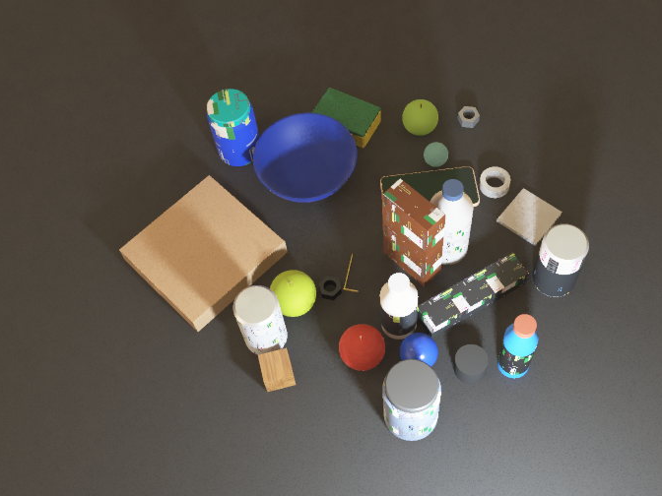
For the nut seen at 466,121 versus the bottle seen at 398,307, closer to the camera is the bottle.
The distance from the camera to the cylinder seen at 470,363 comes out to 4.3 ft.
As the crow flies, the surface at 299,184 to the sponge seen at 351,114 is 0.5 ft.
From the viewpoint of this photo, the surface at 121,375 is 4.5 ft away.
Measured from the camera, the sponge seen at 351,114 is 5.0 ft away.
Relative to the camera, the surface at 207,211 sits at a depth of 4.8 ft.
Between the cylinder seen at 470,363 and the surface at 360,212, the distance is 1.1 ft.
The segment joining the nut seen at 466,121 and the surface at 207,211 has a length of 1.5 ft.
